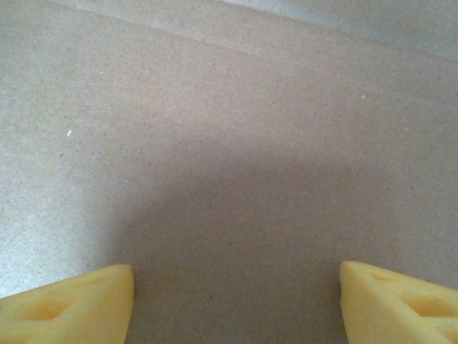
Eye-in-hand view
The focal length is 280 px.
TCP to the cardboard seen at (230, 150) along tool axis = 0.027 m
